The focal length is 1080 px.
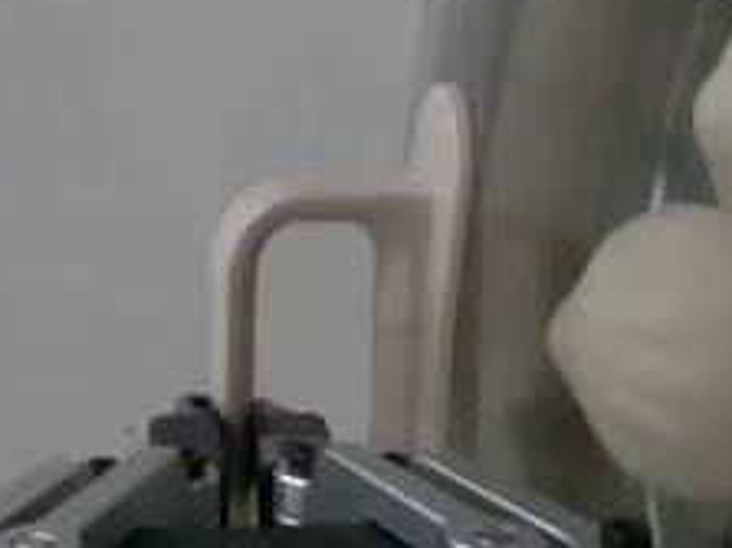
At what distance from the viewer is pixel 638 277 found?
29.6 cm

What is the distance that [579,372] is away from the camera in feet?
1.00

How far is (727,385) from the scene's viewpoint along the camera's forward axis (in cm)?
28.0

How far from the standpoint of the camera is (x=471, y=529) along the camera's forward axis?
0.17 m

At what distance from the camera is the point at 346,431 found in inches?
20.93

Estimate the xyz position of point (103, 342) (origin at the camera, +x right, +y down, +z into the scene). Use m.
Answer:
(-0.126, 0.033, 0.505)

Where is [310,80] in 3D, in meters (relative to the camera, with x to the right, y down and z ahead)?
(-0.027, -0.091, 0.503)

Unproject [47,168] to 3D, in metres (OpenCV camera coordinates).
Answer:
(-0.150, -0.049, 0.488)

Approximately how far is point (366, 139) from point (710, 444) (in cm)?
26.3

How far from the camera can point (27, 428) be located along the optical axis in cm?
50.5

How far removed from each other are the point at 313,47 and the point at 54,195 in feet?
0.46

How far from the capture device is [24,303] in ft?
1.63

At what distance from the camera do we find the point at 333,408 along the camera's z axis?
0.53 meters

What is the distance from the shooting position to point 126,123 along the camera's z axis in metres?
0.49

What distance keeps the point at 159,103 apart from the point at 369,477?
0.34 meters
